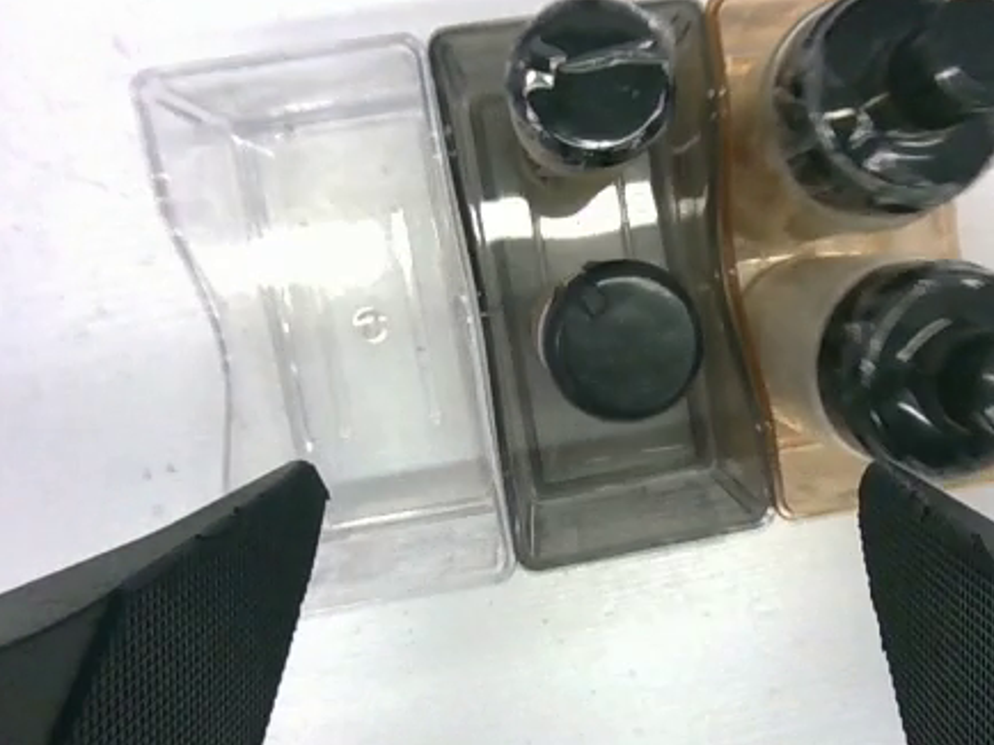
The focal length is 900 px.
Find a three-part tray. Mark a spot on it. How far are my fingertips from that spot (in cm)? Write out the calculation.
Where the fingertips would meet: pixel (578, 524), depth ≈ 14.8 cm
Three-part tray: pixel (319, 289), depth ≈ 31.4 cm
Ahead = object depth − fingertip depth = 31.4 − 14.8 = 16.6 cm
Right of the fingertips ≈ -10.0 cm
Down from the fingertips ≈ -5.5 cm
Total distance = √(ahead² + right² + down²) = √(16.6² + (-10.0)² + (-5.5)²) = 20.1 cm
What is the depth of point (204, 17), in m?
0.299
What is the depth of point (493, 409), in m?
0.273
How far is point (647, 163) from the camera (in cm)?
32.3
